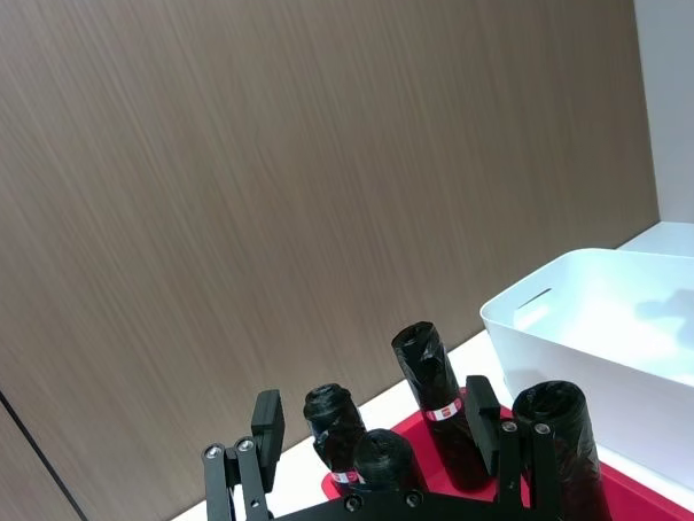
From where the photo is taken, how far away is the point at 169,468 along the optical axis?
0.523 meters

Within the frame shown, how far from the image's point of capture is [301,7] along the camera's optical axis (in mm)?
507

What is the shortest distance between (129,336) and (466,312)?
45.1 cm

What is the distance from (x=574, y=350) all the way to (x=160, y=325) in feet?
1.364

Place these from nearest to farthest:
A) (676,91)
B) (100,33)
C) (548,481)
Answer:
(548,481) → (100,33) → (676,91)

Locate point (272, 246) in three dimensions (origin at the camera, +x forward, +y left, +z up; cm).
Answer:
(53.6, 8.8, 1.7)

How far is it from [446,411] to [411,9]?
0.479 metres

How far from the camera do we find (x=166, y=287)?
1.621 ft

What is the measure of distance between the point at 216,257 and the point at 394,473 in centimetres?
32.4

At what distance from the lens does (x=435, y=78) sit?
591 millimetres

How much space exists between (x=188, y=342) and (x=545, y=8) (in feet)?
2.210

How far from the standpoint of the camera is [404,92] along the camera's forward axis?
576 millimetres

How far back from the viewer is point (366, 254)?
58.9cm

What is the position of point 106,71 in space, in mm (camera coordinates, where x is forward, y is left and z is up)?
(440, 237, 185)

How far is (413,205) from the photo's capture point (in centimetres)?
60.7

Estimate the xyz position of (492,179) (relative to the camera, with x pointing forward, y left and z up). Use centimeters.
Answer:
(65.5, -21.4, 11.9)

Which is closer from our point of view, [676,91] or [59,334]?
[59,334]

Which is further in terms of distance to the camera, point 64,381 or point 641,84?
point 641,84

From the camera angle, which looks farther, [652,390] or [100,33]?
[100,33]

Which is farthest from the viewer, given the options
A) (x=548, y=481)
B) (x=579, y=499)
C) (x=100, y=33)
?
(x=100, y=33)

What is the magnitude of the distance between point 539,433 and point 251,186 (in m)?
0.426

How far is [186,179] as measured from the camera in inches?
19.11

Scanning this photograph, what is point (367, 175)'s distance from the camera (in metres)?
0.573
